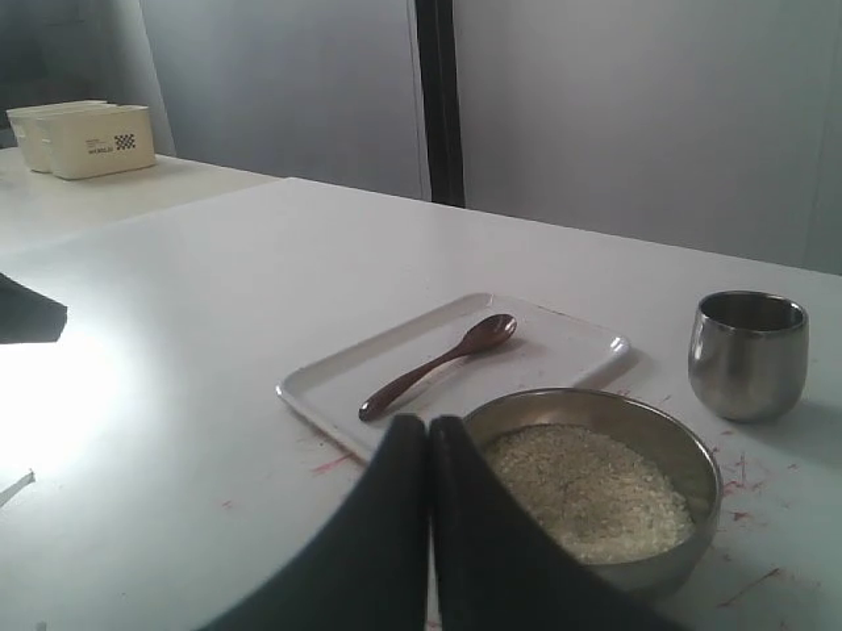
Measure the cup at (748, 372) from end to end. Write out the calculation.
Actual size ≈ 9.9 cm
Opposite edges: (748, 291), (748, 422)
Apparent size = 422 − 291 = 131 px
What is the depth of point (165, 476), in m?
0.449
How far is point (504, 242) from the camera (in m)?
0.882
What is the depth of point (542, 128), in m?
1.375
